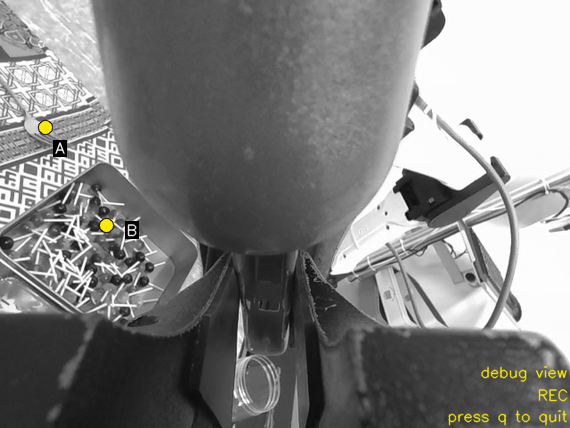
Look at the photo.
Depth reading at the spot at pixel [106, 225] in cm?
44.6cm
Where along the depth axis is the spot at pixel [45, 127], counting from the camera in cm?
46.6cm
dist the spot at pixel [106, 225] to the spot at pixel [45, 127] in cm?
16.3cm
